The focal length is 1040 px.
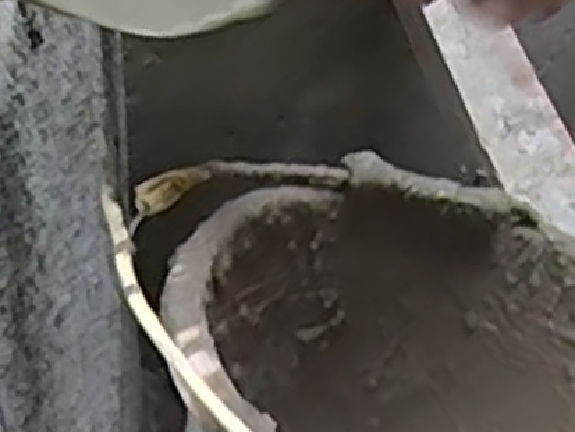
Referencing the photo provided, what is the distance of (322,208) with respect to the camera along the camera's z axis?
50.6 cm

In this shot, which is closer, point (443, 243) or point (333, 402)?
point (443, 243)

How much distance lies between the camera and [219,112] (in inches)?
80.18

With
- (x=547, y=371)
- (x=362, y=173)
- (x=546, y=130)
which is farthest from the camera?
(x=546, y=130)

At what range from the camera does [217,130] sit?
80.77 inches

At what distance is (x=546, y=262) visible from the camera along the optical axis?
20.93 inches

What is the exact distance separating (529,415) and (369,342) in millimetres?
96

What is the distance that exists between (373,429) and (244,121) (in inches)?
58.85

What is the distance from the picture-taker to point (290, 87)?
1994mm

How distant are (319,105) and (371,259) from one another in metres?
1.492

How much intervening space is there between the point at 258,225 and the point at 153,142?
158.6 centimetres

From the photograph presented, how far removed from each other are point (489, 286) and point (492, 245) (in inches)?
1.18

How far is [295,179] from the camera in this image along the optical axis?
0.500 metres

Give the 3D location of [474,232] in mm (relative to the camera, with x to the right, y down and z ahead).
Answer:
(93, 8, 518)

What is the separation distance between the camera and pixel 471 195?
51.0 cm

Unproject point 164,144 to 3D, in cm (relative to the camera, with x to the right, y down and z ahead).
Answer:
(-24.0, -14.1, 204.9)

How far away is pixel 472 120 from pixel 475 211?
26.3 centimetres

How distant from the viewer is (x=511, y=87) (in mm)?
775

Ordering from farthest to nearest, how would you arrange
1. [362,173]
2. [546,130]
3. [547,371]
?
[546,130], [547,371], [362,173]

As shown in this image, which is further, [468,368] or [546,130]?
[546,130]

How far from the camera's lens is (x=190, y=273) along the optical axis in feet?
1.411

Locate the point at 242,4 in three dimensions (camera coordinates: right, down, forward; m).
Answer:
(-0.016, -0.076, 0.371)
